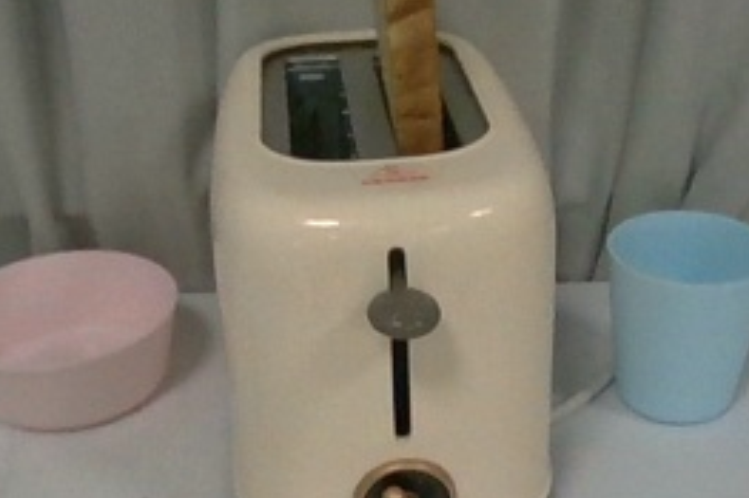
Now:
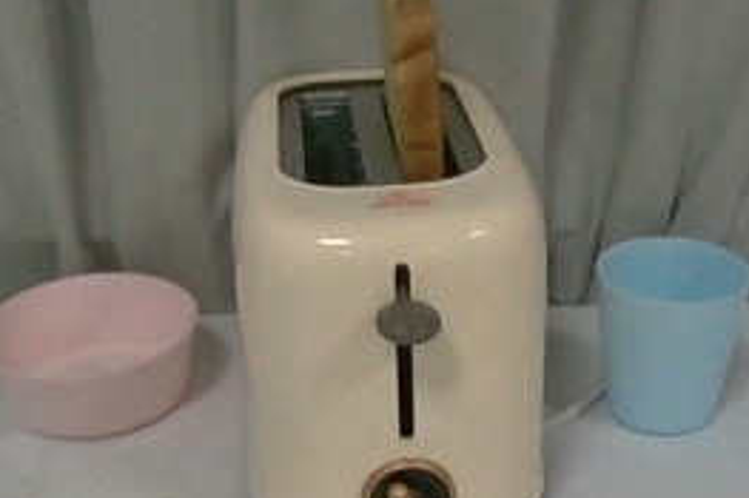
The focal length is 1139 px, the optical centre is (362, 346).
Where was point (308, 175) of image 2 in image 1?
[294, 147]
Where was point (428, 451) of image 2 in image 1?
[426, 450]
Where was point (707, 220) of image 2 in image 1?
[725, 189]
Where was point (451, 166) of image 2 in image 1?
[450, 136]
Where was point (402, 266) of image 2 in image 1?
[397, 250]
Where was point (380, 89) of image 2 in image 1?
[372, 51]
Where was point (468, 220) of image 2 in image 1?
[469, 198]
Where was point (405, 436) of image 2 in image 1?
[401, 435]
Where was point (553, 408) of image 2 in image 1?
[561, 396]
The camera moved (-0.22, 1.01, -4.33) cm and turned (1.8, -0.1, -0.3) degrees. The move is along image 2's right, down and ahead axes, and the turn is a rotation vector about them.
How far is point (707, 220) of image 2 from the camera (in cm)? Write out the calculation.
In image 1: (725, 189)
Lens distortion: small
Corrected for the turn = (725, 189) rotated by (-1.8, 0.1, 0.3) degrees = (727, 227)
Parallax in x = 727 - 707 = 20 px
Pixels from centre = 727 - 362 = 365 px
Depth = (focal length * move right - pixels from centre * move ahead) / parallax = (1139 * (-0.22) - 365 * (-4.33)) / 20 = (-250.58 - (-1580.45)) / 20 = 1329.87 / 20 = 66.5 cm
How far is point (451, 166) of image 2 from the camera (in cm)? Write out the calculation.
In image 1: (450, 136)
Lens distortion: small
Corrected for the turn = (450, 136) rotated by (-1.8, 0.1, 0.3) degrees = (453, 173)
Parallax in y = 173 - 166 = 7 px, too small to triangulate
Depth: about 51.9 cm
